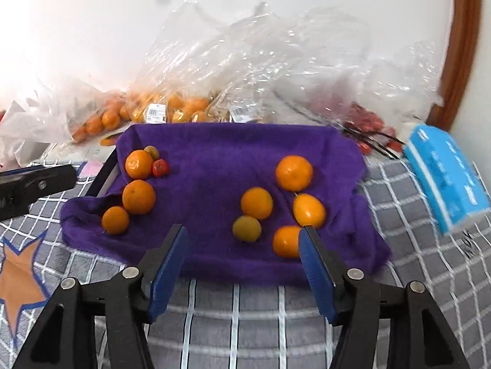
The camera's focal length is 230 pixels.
the yellow-green fruit near (247, 229) width: 0.029 meters
less depth (the yellow-green fruit near (247, 229) vs the purple towel near (224, 150)): the yellow-green fruit
the purple towel near (224, 150) to the yellow-green fruit near (247, 229) straight line: 0.142 meters
